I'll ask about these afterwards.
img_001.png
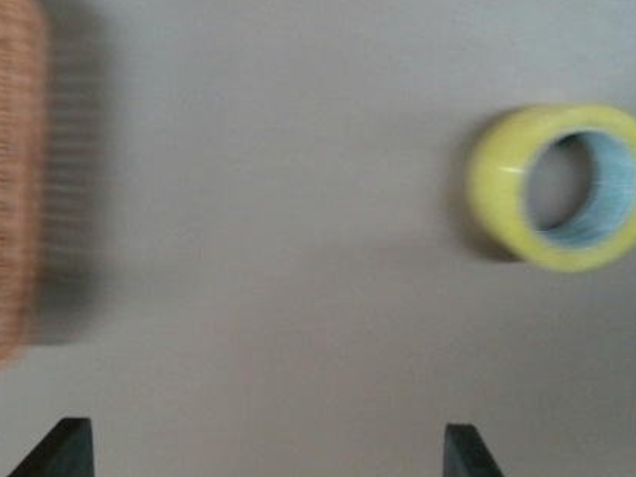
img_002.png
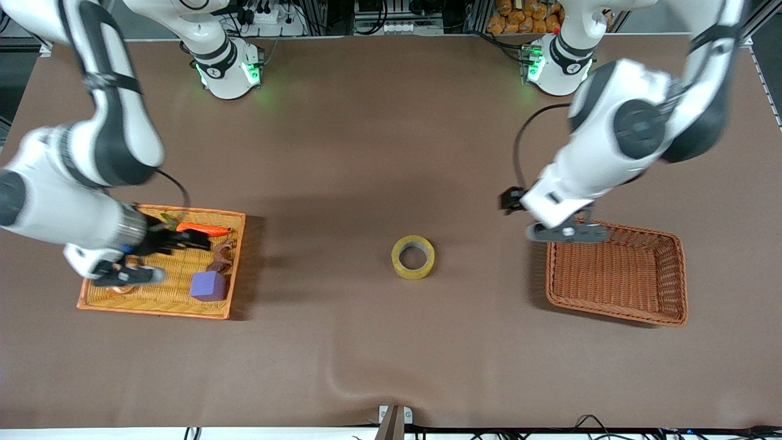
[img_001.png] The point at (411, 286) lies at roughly 438 mm from the camera.
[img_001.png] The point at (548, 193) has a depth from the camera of 430 mm.
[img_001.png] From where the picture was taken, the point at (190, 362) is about 438 mm away.
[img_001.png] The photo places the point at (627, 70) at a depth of 415 mm.
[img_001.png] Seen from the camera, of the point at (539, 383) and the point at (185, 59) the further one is the point at (539, 383).
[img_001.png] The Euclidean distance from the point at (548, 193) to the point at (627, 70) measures 99 mm.
